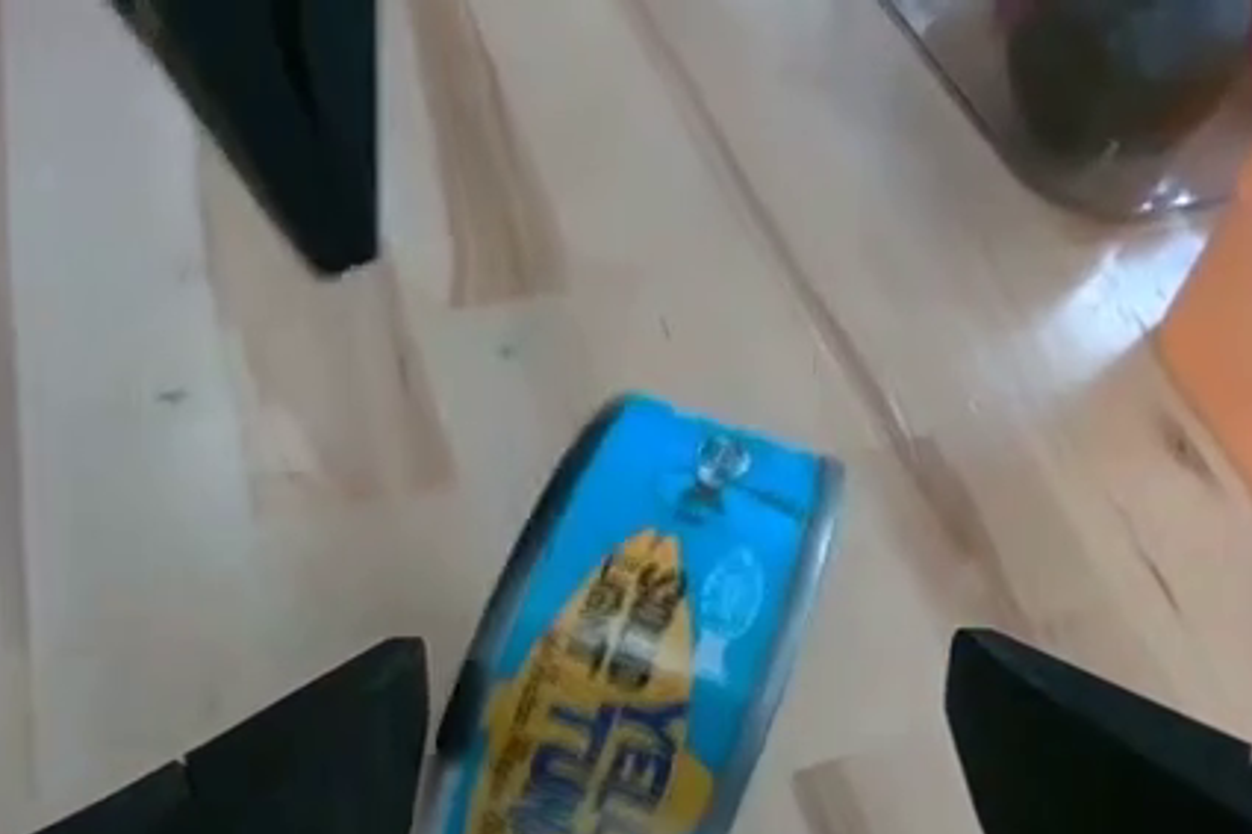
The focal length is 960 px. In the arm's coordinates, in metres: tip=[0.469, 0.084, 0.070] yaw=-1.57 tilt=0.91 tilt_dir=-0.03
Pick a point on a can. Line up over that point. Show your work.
Can: at (626, 708)
Going straight down, the gripper lands at: (712, 685)
Error right in the image ≈ -0.010 m
Error up in the image ≈ -0.005 m
Image right, in the arm's axes = (cos(yaw), sin(yaw)) = (cos(-1.57), sin(-1.57)) = (0.001, -1.000)
Image up, in the arm's axes = (-sin(yaw), cos(yaw)) = (1.000, 0.001)
Move = error right × image right + error up × image up = -0.010 × (0.001, -1.000) + (-0.005) × (1.000, 0.001) = (-0.005, 0.010) m
Target = tip + move = (0.469, 0.084) + (-0.005, 0.010) = (0.464, 0.094) m
Length of the move = √((-0.005)² + 0.010²) = 0.011 m
Lined up to begin with (within 0.02 m)? 0.011 < 0.02, so yes
